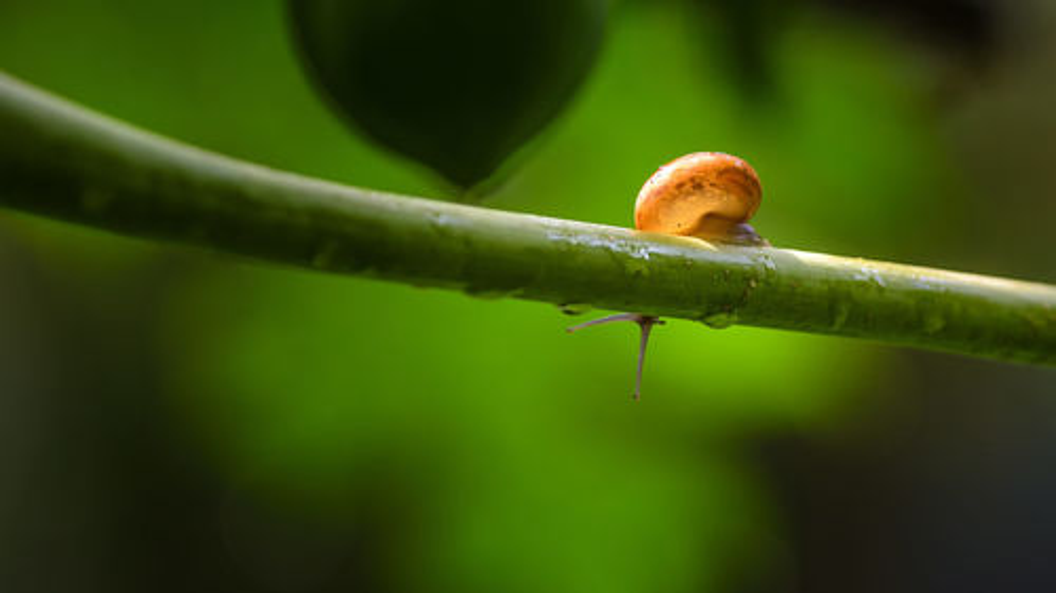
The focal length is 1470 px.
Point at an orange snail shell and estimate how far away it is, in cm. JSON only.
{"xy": [702, 199], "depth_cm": 16.0}
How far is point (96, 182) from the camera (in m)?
0.117
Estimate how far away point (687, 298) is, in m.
0.139
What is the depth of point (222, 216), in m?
0.120
